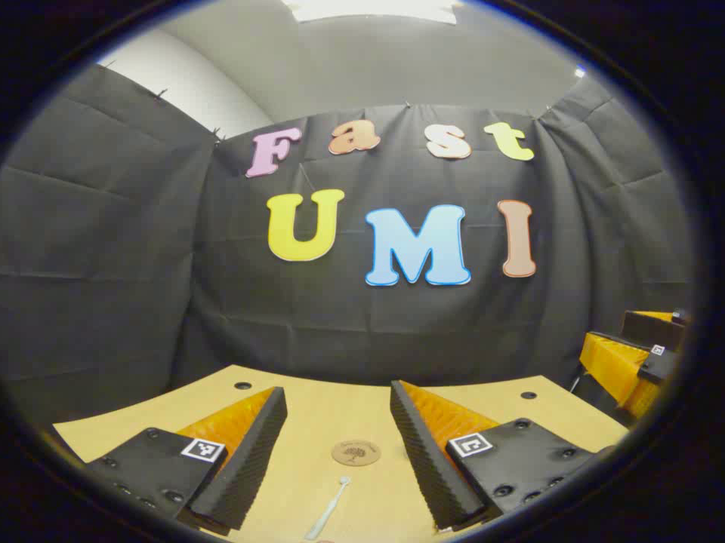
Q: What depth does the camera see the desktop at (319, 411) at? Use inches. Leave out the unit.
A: 22.6
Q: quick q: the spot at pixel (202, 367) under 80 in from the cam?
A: Yep.
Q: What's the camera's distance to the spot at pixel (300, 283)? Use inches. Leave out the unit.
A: 41.7
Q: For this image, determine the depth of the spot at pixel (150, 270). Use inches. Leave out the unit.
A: 32.8
